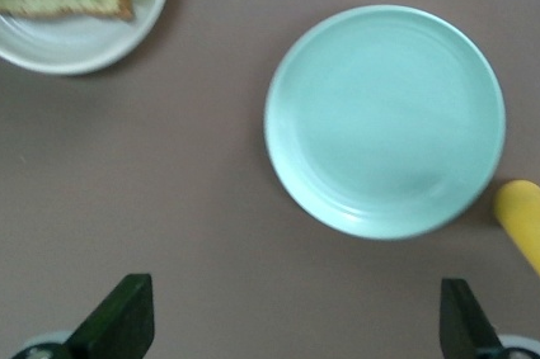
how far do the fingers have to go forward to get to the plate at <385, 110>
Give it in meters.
approx. 0.271 meters
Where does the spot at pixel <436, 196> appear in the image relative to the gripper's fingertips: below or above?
above
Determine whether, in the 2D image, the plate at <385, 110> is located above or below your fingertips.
above
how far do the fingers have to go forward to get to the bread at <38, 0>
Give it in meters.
approx. 0.260 meters
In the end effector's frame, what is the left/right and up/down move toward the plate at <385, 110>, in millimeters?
right: 59 millimeters, then up: 28 millimeters
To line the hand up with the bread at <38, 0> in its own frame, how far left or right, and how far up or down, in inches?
left: 9.1 inches, then up: 4.8 inches
